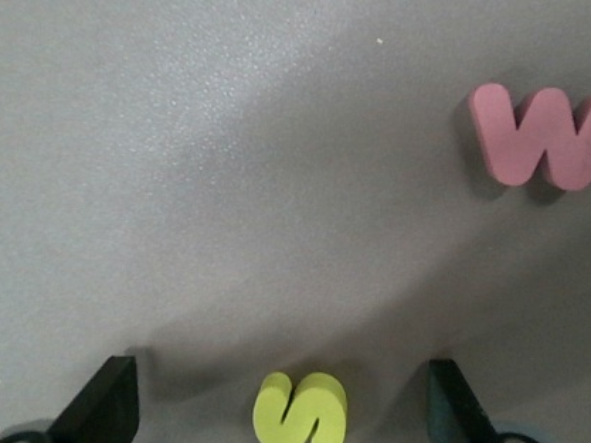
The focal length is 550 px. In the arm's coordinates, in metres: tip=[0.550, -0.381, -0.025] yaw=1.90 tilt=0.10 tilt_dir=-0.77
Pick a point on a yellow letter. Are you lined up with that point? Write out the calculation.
Yellow letter: pixel (285, 423)
Going straight down, the gripper lands at: (281, 372)
Error right in the picture ≈ 0.004 m
Error up in the picture ≈ -0.004 m
Picture right, in the arm's axes = (cos(yaw), sin(yaw)) = (cos(1.90), sin(1.90)) = (-0.323, 0.946)
Picture up, in the arm's axes = (-sin(yaw), cos(yaw)) = (-0.946, -0.323)
Move = error right × picture right + error up × picture up = 0.004 × (-0.323, 0.946) + (-0.004) × (-0.946, -0.323) = (0.002, 0.005) m
Goal = tip + move = (0.550, -0.381) + (0.002, 0.005) = (0.552, -0.376) m
Distance to move = √(0.002² + 0.005²) = 0.005 m
Lined up (within 0.02 m)? 0.005 < 0.02, so yes
